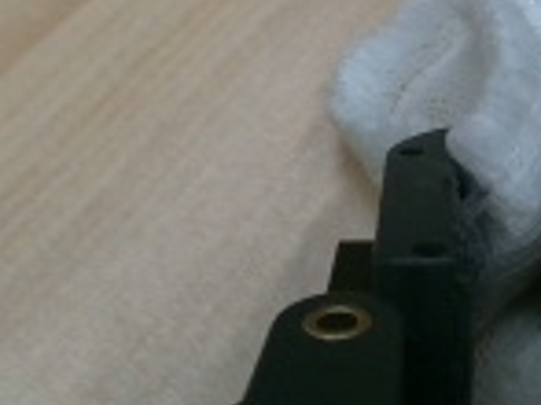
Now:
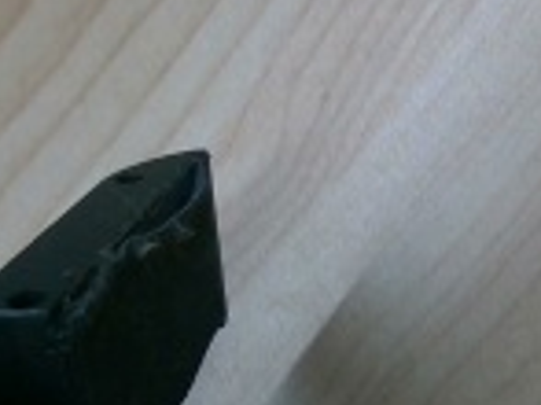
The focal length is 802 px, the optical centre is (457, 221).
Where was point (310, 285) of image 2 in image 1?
out of view
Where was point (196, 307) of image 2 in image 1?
on the gripper
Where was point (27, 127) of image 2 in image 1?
out of view
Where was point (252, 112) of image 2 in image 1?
out of view
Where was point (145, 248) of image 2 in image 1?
on the gripper
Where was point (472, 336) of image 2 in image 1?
out of view
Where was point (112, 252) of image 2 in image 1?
on the gripper
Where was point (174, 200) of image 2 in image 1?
on the gripper
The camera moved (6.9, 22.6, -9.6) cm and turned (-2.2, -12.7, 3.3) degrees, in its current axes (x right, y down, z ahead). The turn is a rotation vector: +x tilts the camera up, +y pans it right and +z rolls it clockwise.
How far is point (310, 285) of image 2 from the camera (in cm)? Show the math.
In image 1: out of view, so can't triangulate
Estimated depth ≈ 11.6 cm
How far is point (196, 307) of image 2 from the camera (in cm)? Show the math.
In image 1: it moves with the camera, so can't triangulate
Estimated depth ≈ 9.3 cm
